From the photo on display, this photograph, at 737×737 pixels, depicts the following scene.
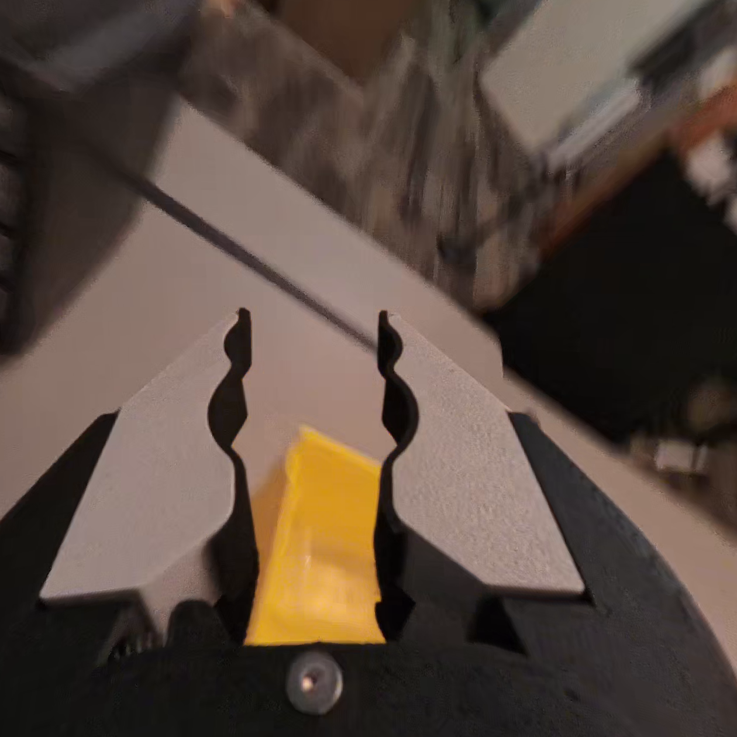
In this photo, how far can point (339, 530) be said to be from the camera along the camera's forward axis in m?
0.380

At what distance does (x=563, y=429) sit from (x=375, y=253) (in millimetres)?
417

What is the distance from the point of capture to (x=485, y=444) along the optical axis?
0.291 ft

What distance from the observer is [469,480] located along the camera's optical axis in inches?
3.20

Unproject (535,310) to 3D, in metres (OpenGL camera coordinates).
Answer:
(0.279, 0.099, -0.831)

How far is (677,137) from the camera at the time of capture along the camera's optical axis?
2.423m

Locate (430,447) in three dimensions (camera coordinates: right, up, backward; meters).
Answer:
(0.011, -0.014, -0.087)

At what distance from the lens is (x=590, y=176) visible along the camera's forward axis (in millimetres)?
3785

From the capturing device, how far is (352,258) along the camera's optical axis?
1.944 ft

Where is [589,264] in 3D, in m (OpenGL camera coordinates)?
(0.350, 0.169, -0.791)

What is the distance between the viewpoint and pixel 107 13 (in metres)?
0.191

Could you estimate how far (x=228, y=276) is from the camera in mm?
452

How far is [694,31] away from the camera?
1.598 metres

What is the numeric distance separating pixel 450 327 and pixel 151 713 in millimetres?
633
